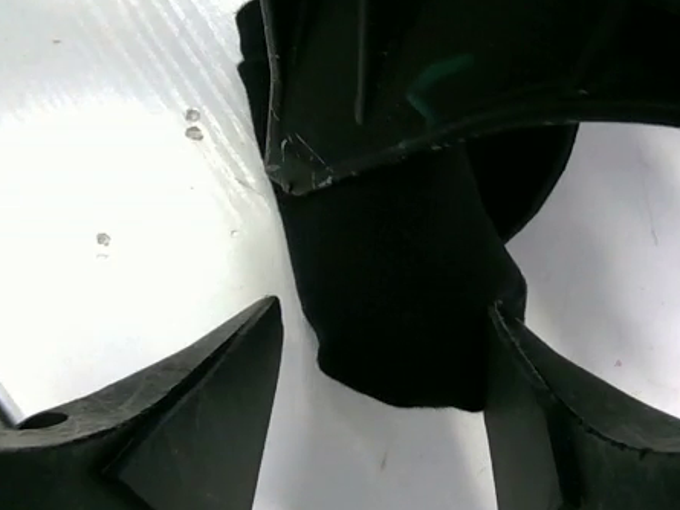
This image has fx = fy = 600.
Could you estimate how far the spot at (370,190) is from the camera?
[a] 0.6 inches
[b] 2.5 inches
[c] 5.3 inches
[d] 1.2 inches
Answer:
[c] 5.3 inches
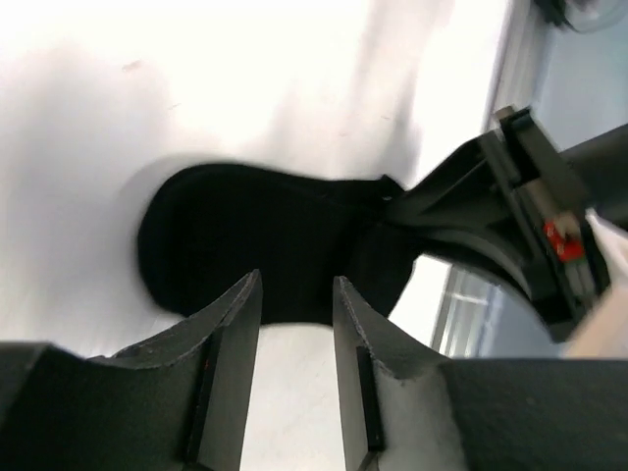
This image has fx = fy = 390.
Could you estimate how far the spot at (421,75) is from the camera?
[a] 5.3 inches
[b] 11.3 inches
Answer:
[b] 11.3 inches
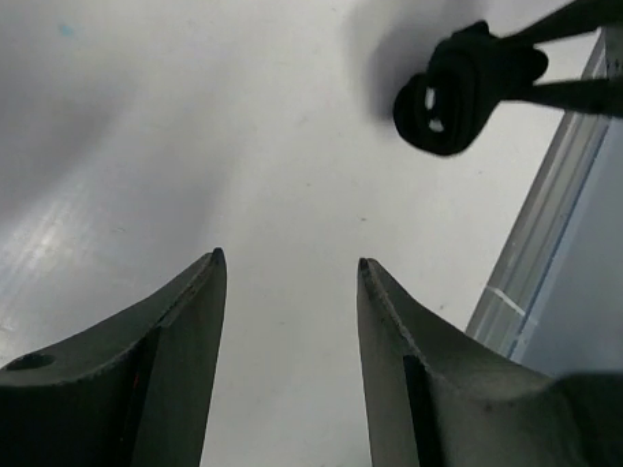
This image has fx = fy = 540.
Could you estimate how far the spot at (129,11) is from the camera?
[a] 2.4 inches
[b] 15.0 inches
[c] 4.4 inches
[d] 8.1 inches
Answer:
[d] 8.1 inches
